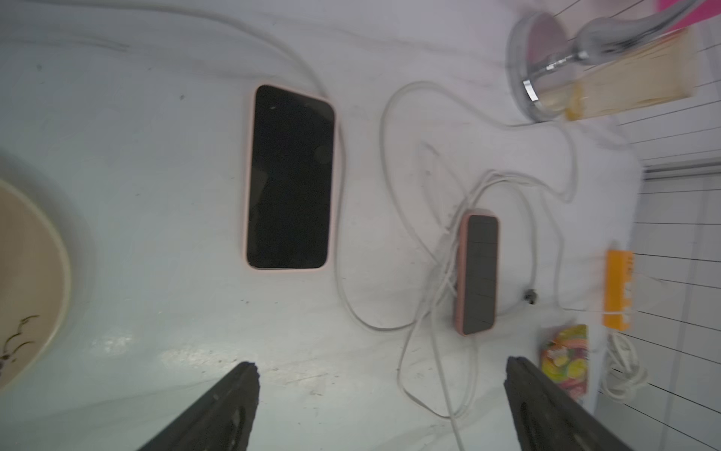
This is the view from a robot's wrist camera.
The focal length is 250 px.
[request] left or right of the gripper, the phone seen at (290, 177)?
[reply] left
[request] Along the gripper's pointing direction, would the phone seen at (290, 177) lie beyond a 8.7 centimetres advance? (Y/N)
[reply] Y
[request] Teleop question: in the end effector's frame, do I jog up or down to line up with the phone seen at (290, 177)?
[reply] up
